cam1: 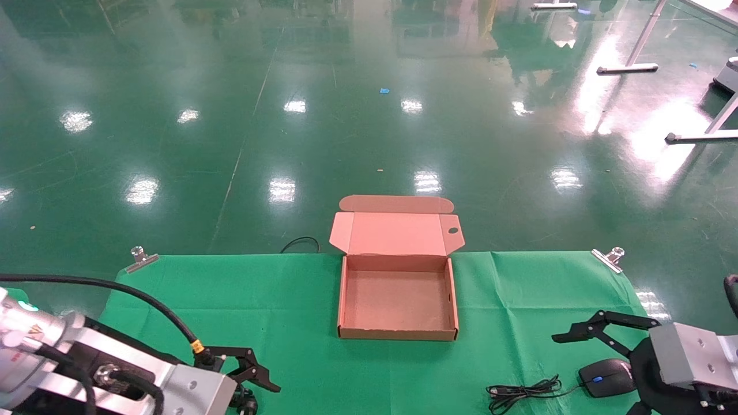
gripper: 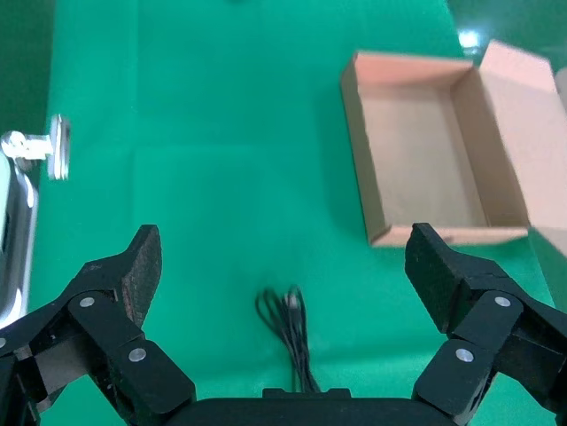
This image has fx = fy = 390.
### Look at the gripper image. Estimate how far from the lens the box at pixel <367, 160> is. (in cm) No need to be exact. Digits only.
47

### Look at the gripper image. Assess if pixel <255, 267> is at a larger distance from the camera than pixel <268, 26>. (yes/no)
no

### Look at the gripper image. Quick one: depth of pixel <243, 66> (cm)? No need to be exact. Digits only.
51

